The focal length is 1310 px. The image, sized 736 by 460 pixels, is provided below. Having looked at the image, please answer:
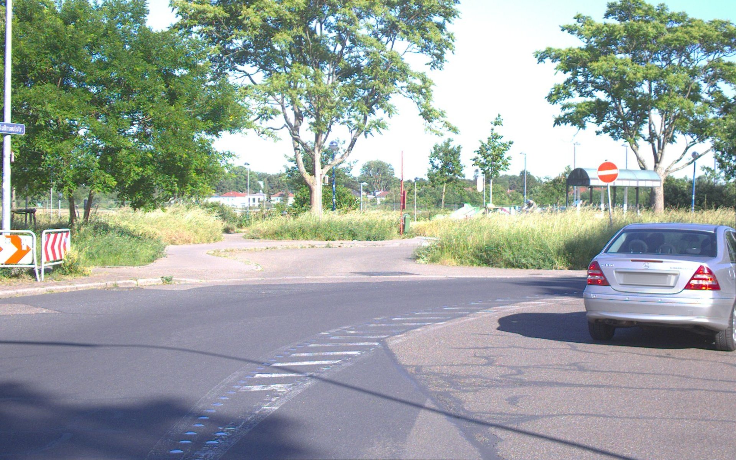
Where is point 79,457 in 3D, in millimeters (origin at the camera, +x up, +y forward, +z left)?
(-1406, 8015, 1746)

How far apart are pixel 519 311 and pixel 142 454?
11623mm

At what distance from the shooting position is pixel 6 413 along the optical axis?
9.44 m

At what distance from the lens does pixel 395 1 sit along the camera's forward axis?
5301cm

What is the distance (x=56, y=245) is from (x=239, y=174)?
5496 millimetres

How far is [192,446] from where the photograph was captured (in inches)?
330

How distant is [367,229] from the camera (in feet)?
170

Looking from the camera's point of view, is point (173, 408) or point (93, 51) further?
point (93, 51)

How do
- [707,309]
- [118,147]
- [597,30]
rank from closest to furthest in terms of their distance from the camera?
[707,309], [118,147], [597,30]

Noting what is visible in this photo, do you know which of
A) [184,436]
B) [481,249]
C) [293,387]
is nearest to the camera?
[184,436]

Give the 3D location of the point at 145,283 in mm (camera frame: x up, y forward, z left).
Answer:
(-1085, 24673, 4137)

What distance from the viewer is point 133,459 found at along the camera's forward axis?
7878mm

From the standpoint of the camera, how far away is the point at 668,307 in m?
14.0

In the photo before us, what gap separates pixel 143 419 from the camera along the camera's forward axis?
9.34 m

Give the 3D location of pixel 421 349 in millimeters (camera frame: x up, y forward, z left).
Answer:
(-1341, 14285, -605)

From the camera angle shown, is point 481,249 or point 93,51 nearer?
point 93,51

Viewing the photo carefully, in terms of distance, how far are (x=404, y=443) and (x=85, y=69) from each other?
938 inches

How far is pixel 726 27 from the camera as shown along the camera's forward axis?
202 feet

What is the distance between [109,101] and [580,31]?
35514 mm

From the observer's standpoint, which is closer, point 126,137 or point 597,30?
point 126,137

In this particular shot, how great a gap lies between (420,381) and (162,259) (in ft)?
65.3

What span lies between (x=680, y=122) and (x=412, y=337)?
169ft

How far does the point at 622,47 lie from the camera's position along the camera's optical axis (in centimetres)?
6668
